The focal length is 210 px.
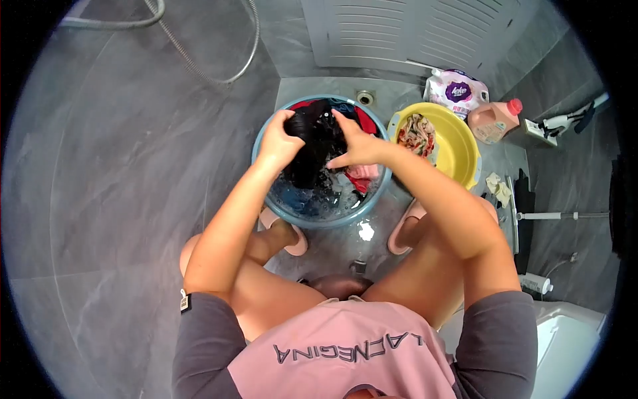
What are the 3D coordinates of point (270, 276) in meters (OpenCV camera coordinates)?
(-0.104, 0.163, 0.464)

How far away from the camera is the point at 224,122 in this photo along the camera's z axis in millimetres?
505

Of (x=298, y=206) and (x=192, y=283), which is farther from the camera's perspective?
(x=298, y=206)

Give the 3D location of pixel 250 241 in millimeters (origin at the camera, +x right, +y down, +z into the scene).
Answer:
(-152, 81, 472)

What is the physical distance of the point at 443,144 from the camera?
0.731 meters

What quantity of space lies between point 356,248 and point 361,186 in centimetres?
26.5

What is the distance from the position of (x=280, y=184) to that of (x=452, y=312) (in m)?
0.600

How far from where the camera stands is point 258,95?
0.663m

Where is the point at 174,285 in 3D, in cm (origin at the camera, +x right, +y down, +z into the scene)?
(-29.7, 16.6, 34.1)

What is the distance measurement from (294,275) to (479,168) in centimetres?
84.2

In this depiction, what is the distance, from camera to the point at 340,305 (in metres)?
0.338

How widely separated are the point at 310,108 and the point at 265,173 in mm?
440

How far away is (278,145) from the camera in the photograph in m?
0.311

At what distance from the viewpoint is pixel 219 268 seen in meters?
0.281

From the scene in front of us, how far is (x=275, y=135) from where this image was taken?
0.312 m

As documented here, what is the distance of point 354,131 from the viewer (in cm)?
37.3

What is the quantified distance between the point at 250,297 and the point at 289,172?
0.415 meters

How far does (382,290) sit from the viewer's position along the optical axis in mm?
459

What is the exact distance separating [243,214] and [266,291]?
0.217 metres
